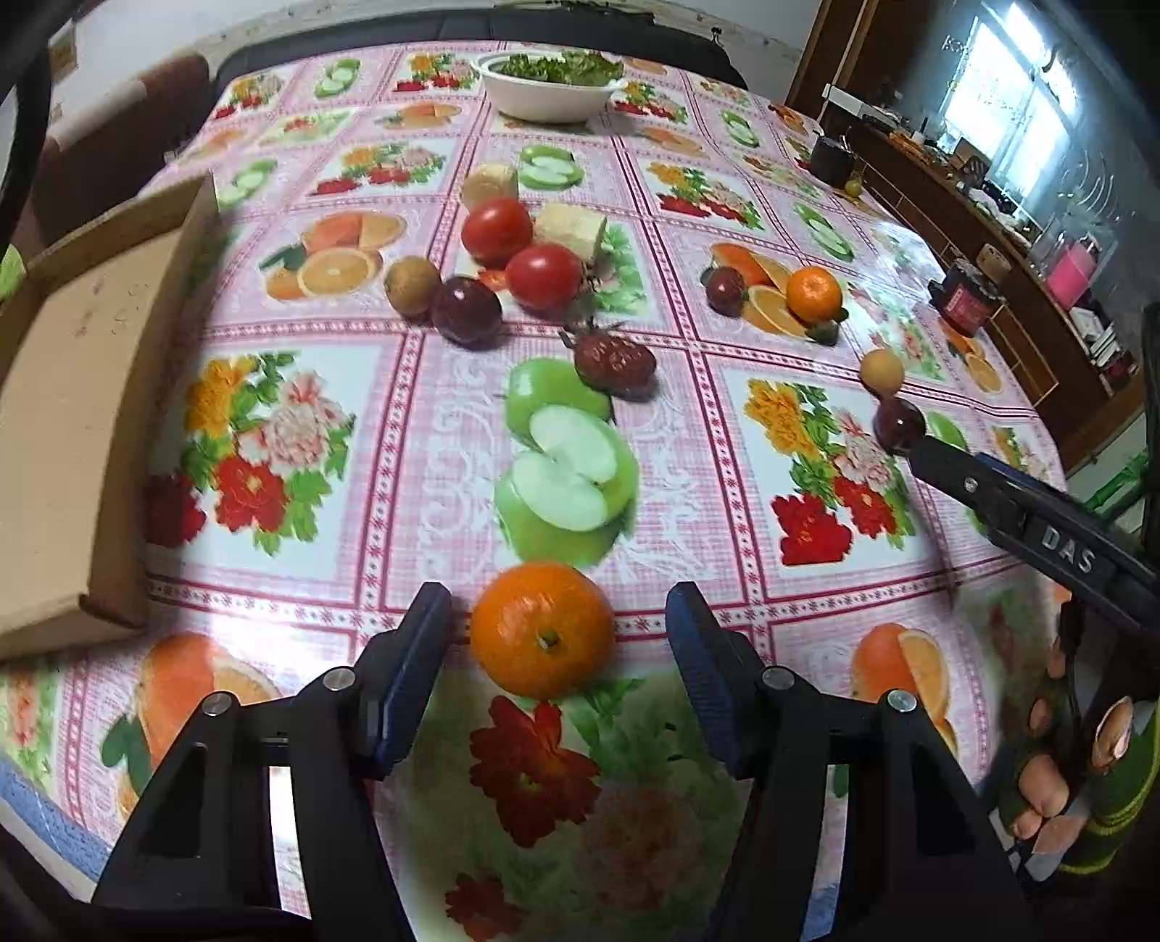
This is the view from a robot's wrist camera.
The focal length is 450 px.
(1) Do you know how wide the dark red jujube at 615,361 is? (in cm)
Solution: 2.3 centimetres
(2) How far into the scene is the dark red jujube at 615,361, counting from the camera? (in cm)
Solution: 15.9 centimetres
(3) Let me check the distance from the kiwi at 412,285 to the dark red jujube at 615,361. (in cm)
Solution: 8.7 centimetres
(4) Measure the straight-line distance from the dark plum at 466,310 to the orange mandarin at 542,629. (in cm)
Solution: 12.1 centimetres
